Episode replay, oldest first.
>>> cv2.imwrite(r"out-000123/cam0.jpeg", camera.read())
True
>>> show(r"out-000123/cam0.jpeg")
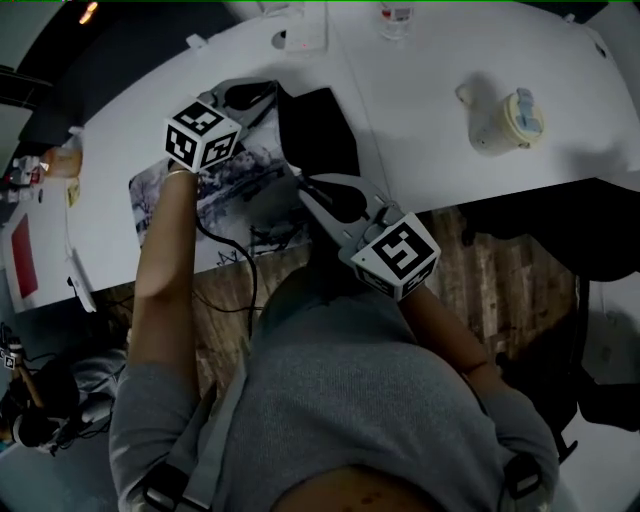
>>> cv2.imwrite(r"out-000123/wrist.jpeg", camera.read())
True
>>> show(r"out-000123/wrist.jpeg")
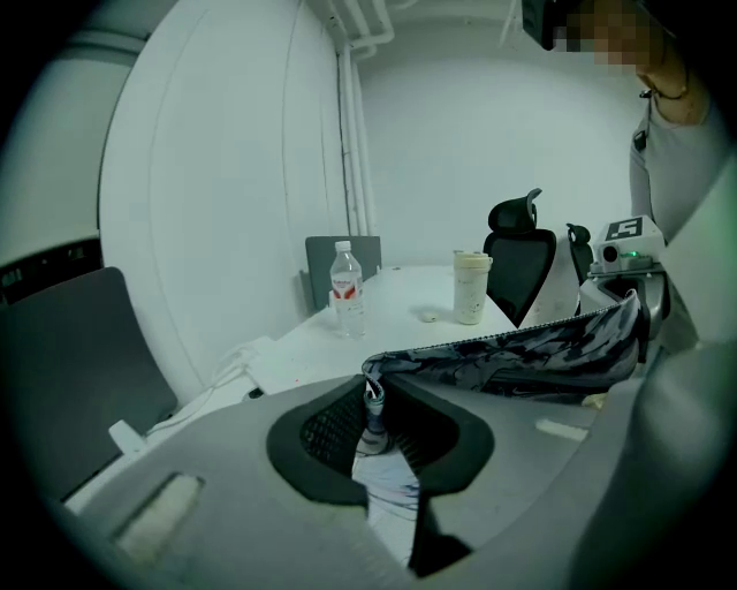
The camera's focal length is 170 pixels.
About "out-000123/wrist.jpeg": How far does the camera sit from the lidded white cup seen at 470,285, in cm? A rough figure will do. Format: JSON {"estimate_cm": 38}
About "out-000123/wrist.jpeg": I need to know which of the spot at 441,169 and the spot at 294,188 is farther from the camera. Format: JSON {"estimate": "spot at 441,169"}
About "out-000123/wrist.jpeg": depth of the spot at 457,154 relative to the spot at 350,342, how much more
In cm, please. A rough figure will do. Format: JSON {"estimate_cm": 61}
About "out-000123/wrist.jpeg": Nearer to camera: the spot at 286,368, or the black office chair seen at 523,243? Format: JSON {"estimate": "spot at 286,368"}
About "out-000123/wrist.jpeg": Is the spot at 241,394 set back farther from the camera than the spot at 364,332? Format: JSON {"estimate": false}
